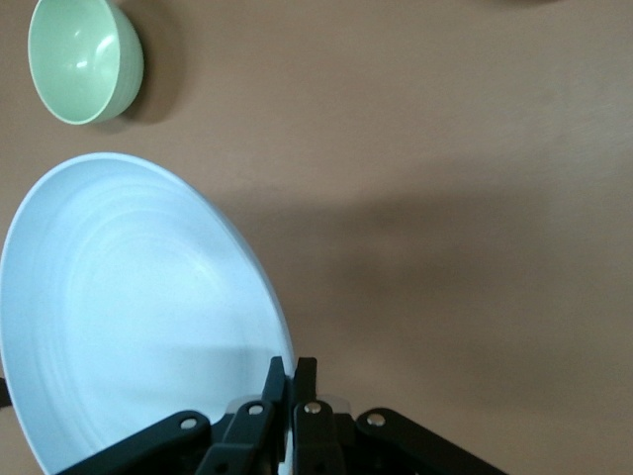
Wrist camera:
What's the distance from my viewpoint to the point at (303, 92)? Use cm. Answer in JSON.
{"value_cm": 34.0}
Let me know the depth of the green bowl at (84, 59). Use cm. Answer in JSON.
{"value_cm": 41.3}
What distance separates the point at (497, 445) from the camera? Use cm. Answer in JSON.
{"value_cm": 31.9}
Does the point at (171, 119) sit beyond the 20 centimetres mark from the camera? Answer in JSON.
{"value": true}
